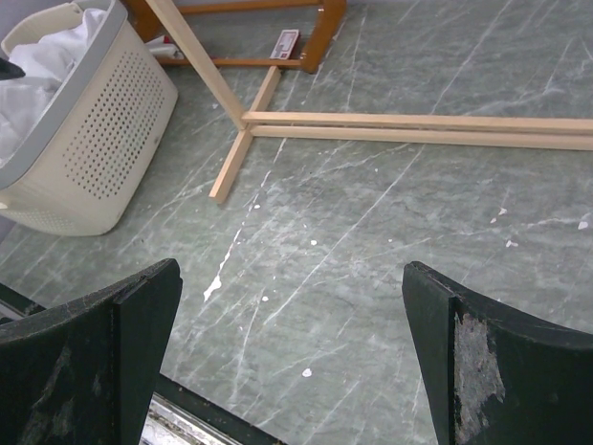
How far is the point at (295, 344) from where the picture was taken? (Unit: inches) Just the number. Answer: 17.3
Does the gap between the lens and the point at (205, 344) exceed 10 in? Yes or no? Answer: Yes.
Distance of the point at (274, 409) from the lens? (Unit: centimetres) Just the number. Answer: 41.3
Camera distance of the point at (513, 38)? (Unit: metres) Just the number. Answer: 0.536
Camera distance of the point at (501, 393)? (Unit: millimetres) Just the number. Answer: 72
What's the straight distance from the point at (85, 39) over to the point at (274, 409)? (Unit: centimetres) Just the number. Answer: 58.7
